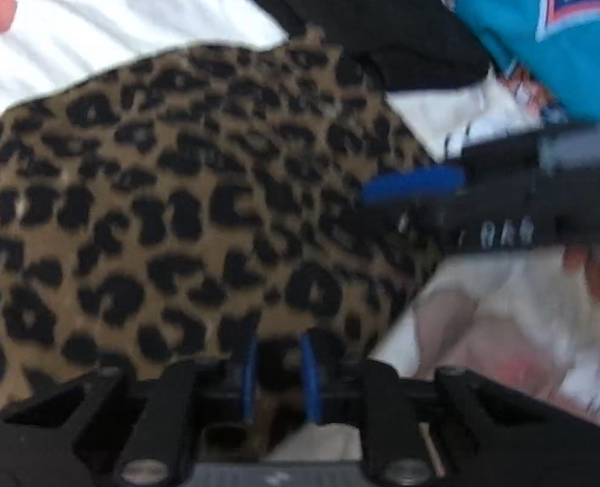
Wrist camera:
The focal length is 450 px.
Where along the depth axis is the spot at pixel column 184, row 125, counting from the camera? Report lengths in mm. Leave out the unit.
204
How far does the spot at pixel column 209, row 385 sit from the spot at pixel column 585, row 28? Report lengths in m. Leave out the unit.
0.493
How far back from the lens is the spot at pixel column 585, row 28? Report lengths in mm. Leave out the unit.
360
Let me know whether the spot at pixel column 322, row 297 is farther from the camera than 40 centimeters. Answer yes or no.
No.
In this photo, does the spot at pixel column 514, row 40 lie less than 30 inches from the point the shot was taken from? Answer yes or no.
Yes.
